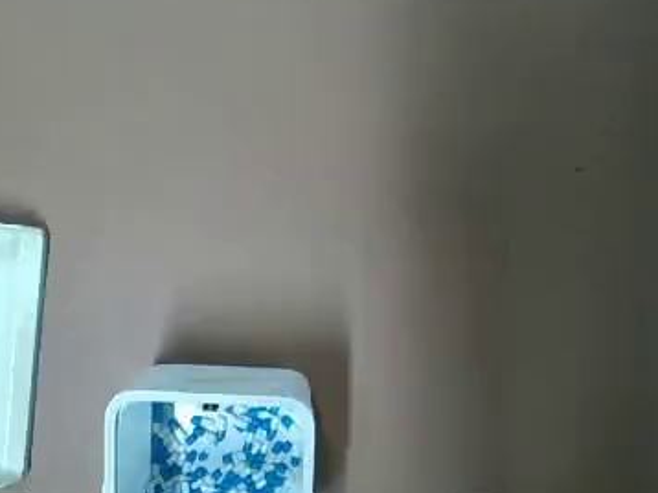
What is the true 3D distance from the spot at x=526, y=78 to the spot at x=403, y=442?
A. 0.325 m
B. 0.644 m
A
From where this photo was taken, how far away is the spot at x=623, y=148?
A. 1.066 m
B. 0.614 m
B
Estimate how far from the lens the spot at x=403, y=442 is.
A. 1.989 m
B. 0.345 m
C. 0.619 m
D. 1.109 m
C
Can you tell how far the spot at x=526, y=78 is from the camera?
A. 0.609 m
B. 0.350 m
A
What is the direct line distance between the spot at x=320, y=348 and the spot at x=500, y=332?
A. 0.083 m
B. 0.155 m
B
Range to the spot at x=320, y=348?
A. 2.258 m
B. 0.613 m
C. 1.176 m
B
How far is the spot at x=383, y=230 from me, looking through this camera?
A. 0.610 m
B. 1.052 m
A
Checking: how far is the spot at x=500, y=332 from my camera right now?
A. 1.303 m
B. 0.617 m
B
